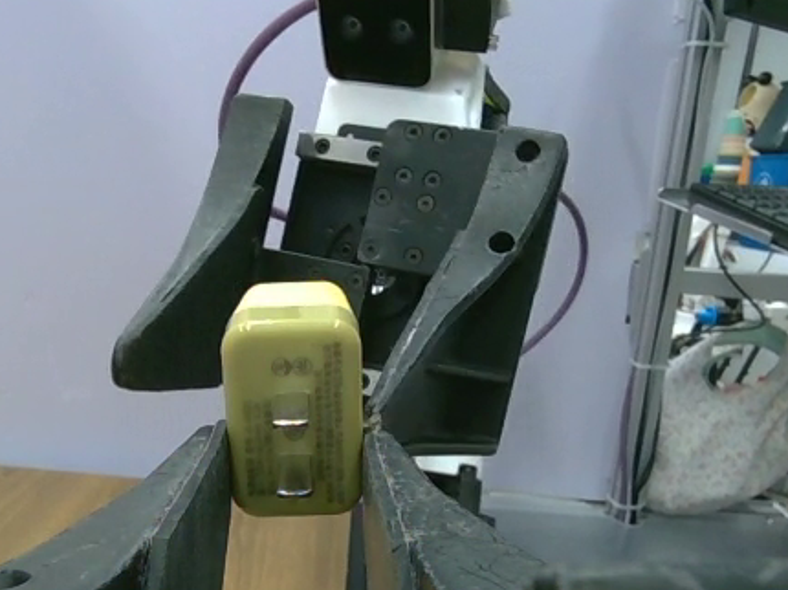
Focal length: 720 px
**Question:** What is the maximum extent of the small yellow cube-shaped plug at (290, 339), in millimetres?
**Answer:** Maybe 46 millimetres.

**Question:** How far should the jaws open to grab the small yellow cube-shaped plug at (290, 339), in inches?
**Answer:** Around 1.0 inches, I'd say.

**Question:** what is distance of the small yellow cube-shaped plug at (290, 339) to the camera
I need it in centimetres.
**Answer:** 13.2 centimetres from the camera.

